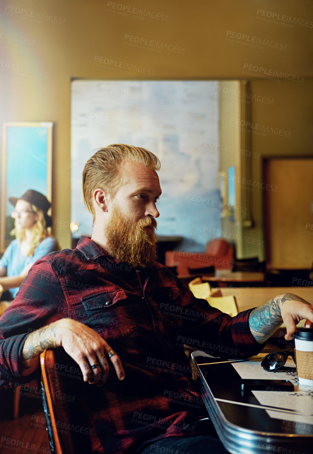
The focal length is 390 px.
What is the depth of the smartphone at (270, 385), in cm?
101.3
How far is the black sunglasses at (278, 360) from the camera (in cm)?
115.3
